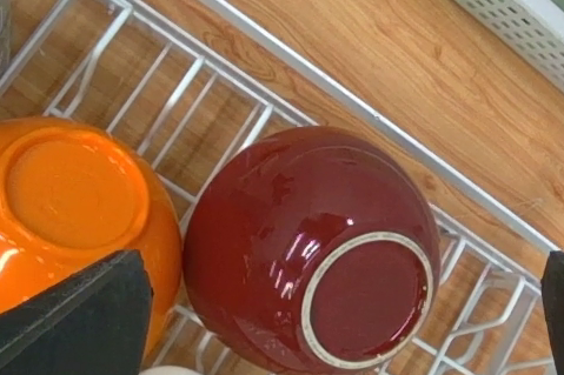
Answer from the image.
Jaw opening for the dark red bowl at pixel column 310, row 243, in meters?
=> Just about 0.10 m.
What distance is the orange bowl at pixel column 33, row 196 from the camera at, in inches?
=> It's 11 in away.
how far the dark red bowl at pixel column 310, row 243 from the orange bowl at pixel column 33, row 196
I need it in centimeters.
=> roughly 10 cm
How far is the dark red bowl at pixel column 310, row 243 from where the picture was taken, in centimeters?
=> About 30 cm.
